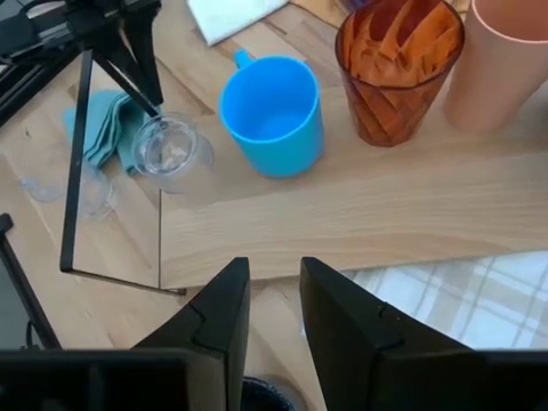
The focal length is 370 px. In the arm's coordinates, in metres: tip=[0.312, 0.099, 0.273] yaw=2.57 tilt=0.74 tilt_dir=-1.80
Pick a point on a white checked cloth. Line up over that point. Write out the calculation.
White checked cloth: at (528, 300)
Spot straight below the gripper: (338, 313)
Gap right in the picture ≈ 0.157 m
Gap up in the picture ≈ 0.009 m
Picture right, in the arm's axes = (cos(yaw), sin(yaw)) = (cos(2.57), sin(2.57)) = (-0.841, 0.541)
Picture up, in the arm's axes = (-sin(yaw), cos(yaw)) = (-0.541, -0.841)
Move = gap right × picture right + gap up × picture up = 0.157 × (-0.841, 0.541) + 0.009 × (-0.541, -0.841) = (-0.137, 0.077) m
Target = tip + move = (0.312, 0.099) + (-0.137, 0.077) = (0.175, 0.176) m
Distance to move = √((-0.137)² + 0.077²) = 0.157 m
Already lined up (within 0.02 m)? 0.157 ≥ 0.02, so no
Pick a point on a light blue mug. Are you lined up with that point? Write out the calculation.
Light blue mug: at (268, 98)
Spot straight below the gripper: (338, 313)
Gap right in the picture ≈ -0.050 m
Gap up in the picture ≈ 0.204 m
Picture right, in the arm's axes = (cos(yaw), sin(yaw)) = (cos(2.57), sin(2.57)) = (-0.841, 0.541)
Picture up, in the arm's axes = (-sin(yaw), cos(yaw)) = (-0.541, -0.841)
Move = gap right × picture right + gap up × picture up = -0.050 × (-0.841, 0.541) + 0.204 × (-0.541, -0.841) = (-0.068, -0.199) m
Target = tip + move = (0.312, 0.099) + (-0.068, -0.199) = (0.244, -0.100) m
Distance to move = √((-0.068)² + (-0.199)²) = 0.210 m
Lined up (within 0.02 m)? 0.210 ≥ 0.02, so no
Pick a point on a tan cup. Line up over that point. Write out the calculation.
Tan cup: at (536, 49)
Spot straight below the gripper: (338, 313)
Gap right in the picture ≈ 0.141 m
Gap up in the picture ≈ 0.154 m
Picture right, in the arm's axes = (cos(yaw), sin(yaw)) = (cos(2.57), sin(2.57)) = (-0.841, 0.541)
Picture up, in the arm's axes = (-sin(yaw), cos(yaw)) = (-0.541, -0.841)
Move = gap right × picture right + gap up × picture up = 0.141 × (-0.841, 0.541) + 0.154 × (-0.541, -0.841) = (-0.202, -0.053) m
Target = tip + move = (0.312, 0.099) + (-0.202, -0.053) = (0.110, 0.046) m
Distance to move = √((-0.202)² + (-0.053)²) = 0.209 m
Already lined up (within 0.02 m)? 0.209 ≥ 0.02, so no
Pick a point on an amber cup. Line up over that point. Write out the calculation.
Amber cup: at (391, 97)
Spot straight below the gripper: (338, 313)
Gap right in the picture ≈ 0.055 m
Gap up in the picture ≈ 0.148 m
Picture right, in the arm's axes = (cos(yaw), sin(yaw)) = (cos(2.57), sin(2.57)) = (-0.841, 0.541)
Picture up, in the arm's axes = (-sin(yaw), cos(yaw)) = (-0.541, -0.841)
Move = gap right × picture right + gap up × picture up = 0.055 × (-0.841, 0.541) + 0.148 × (-0.541, -0.841) = (-0.126, -0.095) m
Target = tip + move = (0.312, 0.099) + (-0.126, -0.095) = (0.186, 0.004) m
Distance to move = √((-0.126)² + (-0.095)²) = 0.158 m
Already lined up (within 0.02 m)? 0.158 ≥ 0.02, so no
